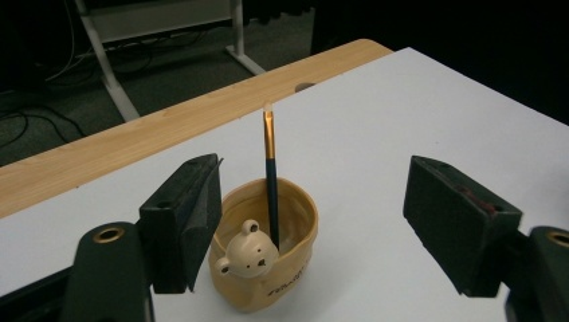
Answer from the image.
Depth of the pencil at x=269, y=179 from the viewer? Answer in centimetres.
22.1 cm
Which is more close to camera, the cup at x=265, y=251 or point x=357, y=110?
The cup at x=265, y=251
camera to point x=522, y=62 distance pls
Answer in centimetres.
66.5 cm
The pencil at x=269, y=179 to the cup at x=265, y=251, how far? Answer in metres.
0.066 m
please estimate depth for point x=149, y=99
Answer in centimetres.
147.9 cm
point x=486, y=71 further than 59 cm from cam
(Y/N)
Y
